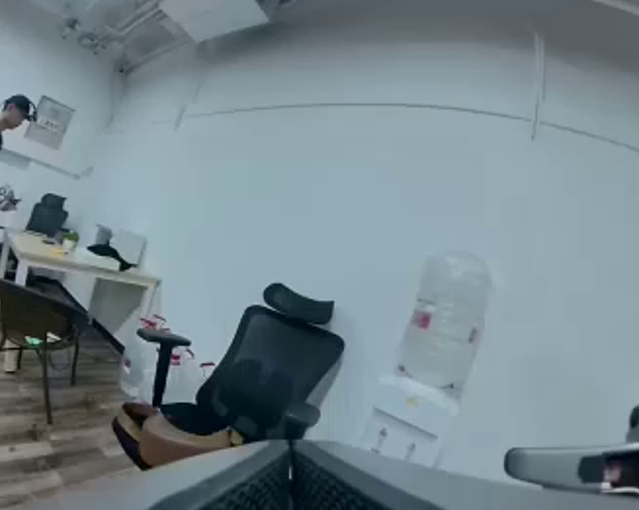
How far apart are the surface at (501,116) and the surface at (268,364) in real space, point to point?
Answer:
My estimate is 1.61 metres.
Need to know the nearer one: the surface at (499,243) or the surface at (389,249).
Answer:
Going with the surface at (499,243).
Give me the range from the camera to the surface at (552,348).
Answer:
I'd estimate 0.98 metres.
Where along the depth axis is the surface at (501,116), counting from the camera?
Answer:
Its depth is about 1.30 metres.
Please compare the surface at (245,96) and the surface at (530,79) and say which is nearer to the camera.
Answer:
The surface at (530,79).
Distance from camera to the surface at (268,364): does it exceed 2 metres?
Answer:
Nope
